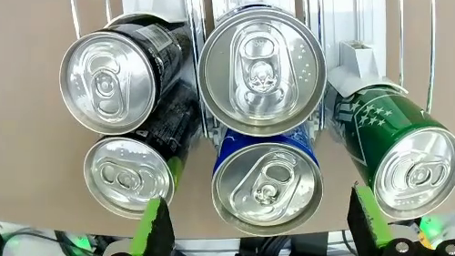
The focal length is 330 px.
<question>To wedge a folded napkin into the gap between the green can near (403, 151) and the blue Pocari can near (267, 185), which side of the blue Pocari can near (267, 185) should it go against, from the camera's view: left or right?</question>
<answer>right</answer>
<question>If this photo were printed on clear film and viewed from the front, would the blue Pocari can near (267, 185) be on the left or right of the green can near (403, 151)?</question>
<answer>left</answer>
